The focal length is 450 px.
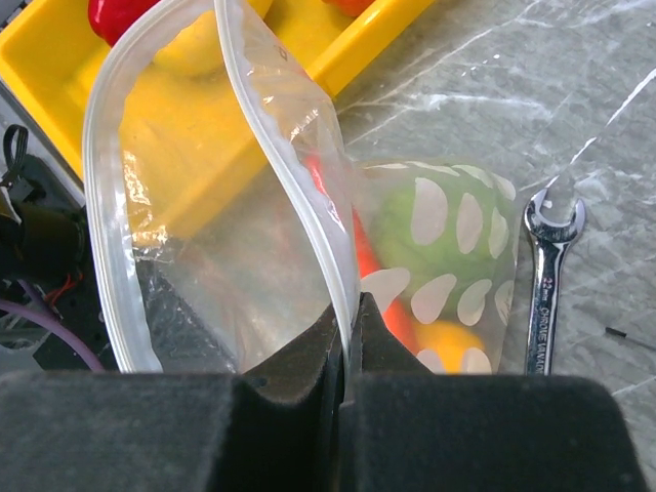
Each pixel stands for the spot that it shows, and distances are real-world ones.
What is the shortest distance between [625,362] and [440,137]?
0.212m

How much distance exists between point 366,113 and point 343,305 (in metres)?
0.286

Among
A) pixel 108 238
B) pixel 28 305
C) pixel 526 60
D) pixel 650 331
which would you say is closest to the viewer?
pixel 108 238

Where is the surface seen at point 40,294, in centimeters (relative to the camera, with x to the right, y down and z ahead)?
(-24.3, 4.1, 40.2)

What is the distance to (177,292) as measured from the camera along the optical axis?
390 millimetres

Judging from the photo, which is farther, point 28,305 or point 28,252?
point 28,305

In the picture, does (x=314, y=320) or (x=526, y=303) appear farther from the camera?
(x=314, y=320)

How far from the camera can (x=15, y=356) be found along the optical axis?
0.419 m

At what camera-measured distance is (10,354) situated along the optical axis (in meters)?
0.421

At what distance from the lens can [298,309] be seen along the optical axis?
1.175 feet

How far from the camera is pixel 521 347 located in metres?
0.307

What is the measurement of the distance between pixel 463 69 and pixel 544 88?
0.066 m

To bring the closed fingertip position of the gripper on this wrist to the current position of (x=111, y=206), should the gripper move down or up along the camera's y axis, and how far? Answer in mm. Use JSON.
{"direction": "up", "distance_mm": 32}

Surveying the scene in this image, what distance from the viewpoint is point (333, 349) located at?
95 millimetres

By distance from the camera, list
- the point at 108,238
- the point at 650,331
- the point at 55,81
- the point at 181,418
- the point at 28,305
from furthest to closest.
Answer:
the point at 55,81, the point at 28,305, the point at 650,331, the point at 108,238, the point at 181,418

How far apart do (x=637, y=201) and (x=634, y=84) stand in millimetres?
91

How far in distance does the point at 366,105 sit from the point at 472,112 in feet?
0.284

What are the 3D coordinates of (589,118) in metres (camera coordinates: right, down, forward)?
(0.199, -0.097, 0.318)

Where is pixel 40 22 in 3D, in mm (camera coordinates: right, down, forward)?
(-247, -194, 407)

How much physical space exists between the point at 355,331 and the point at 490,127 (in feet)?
0.935

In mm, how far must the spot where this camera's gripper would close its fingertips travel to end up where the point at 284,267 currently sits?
222

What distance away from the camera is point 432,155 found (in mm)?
347

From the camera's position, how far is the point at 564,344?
29.9cm

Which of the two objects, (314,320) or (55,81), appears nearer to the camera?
(314,320)

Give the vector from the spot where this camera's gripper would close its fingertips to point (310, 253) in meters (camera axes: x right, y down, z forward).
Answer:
(-0.023, -0.012, 0.214)

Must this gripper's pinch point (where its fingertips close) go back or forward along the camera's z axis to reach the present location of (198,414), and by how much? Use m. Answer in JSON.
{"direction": "back", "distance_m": 0.116}

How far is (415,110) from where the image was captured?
35.6cm
